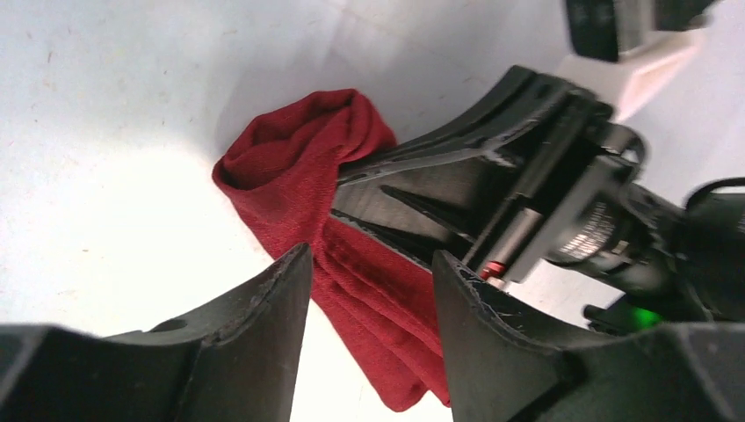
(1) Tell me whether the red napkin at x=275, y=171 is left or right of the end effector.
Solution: left
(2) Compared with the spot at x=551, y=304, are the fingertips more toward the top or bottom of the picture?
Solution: top
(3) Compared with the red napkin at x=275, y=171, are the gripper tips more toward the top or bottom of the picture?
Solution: bottom
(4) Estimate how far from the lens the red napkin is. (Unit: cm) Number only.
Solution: 16.5
